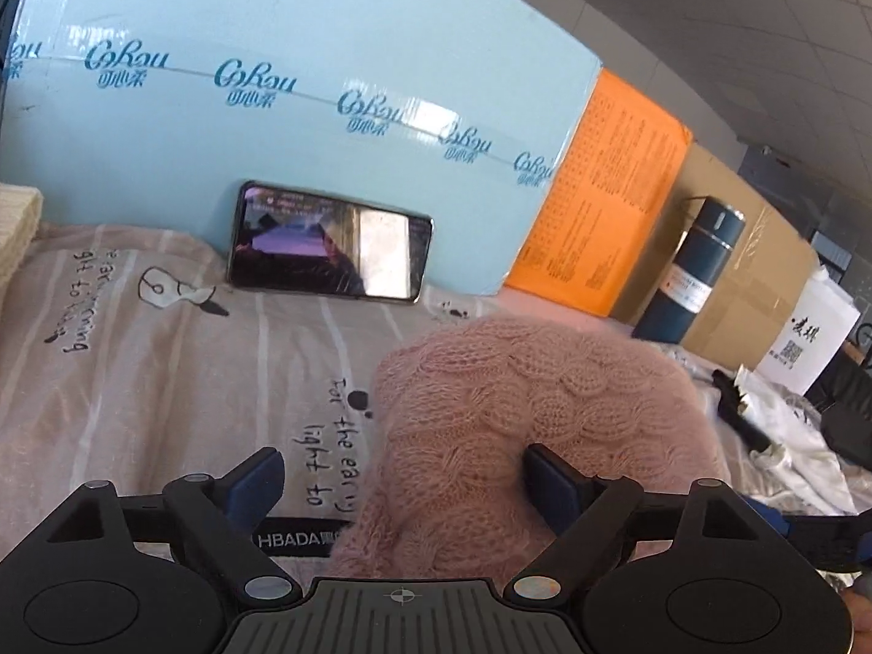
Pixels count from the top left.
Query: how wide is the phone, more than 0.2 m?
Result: No.
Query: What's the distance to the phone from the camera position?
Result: 0.31 m.
